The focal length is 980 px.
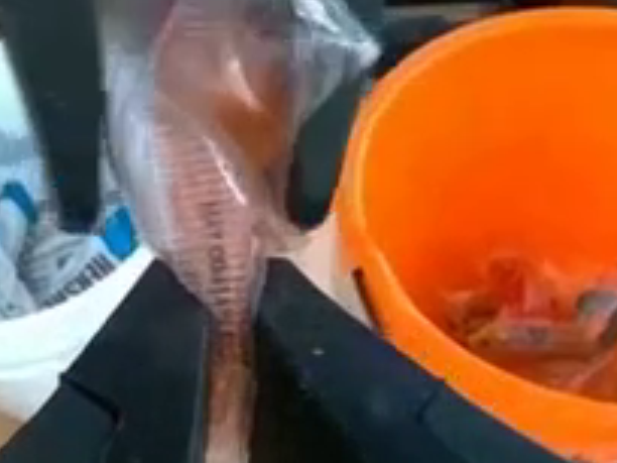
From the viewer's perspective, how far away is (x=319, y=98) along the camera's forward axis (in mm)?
98

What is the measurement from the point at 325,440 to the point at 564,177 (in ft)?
1.193

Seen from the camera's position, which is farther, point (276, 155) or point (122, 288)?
point (122, 288)

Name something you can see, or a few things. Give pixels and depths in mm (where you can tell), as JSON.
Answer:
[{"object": "candy", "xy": [201, 104], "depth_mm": 97}, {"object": "orange bowl", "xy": [594, 240], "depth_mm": 437}, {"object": "clear wrapper", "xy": [225, 288]}]

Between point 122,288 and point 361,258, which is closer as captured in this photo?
point 361,258

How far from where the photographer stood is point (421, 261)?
1.417 ft

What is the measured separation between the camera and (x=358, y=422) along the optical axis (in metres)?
0.073

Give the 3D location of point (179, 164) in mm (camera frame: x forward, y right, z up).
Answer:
(97, -13, 7)

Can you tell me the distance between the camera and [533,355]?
1.349ft

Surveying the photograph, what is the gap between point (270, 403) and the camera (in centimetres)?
9.0

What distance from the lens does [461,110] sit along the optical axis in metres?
0.391

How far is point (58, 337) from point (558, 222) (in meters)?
0.217

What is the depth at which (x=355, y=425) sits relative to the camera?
72mm

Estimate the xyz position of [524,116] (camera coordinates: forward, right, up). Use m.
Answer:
(0.404, 0.083, 0.046)

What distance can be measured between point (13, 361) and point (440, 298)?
0.611ft

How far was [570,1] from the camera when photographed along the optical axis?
513 mm

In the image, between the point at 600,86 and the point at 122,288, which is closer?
the point at 122,288
